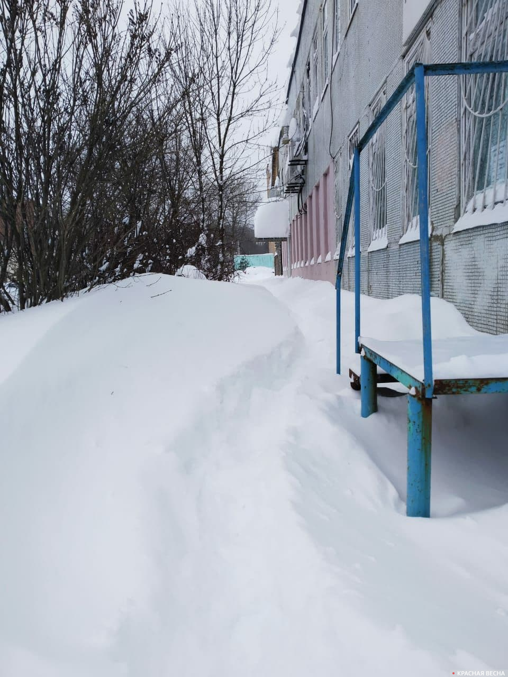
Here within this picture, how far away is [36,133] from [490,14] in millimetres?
3601

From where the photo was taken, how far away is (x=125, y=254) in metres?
5.64

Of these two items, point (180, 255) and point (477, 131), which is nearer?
point (477, 131)

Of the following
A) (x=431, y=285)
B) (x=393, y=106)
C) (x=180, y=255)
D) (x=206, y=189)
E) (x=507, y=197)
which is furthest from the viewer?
(x=206, y=189)

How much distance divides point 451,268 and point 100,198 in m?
3.23

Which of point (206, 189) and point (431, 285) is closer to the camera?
point (431, 285)

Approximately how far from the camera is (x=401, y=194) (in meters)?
5.95

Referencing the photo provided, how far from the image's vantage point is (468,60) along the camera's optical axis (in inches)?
165

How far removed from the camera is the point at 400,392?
3391mm

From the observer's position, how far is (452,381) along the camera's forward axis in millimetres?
2012

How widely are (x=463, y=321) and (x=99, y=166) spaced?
3.31 m

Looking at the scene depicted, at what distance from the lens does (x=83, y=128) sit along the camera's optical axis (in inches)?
163

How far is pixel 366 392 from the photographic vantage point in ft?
10.2

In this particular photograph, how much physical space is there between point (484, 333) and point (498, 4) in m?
2.43

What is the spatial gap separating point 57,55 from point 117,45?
25.4 inches

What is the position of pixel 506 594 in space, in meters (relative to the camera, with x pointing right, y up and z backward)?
(0.79, -0.80, -1.57)

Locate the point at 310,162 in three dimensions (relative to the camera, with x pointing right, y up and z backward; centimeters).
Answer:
(159, 493, -1413)

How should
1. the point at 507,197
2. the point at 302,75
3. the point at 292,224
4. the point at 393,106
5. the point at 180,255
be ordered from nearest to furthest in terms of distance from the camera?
the point at 393,106, the point at 507,197, the point at 180,255, the point at 302,75, the point at 292,224

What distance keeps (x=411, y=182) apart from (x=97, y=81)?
350cm

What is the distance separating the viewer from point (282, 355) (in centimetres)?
437

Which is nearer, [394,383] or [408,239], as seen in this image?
[394,383]

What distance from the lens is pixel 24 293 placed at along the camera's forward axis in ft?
13.7

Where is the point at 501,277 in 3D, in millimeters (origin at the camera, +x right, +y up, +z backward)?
(1812, 444, -3693)
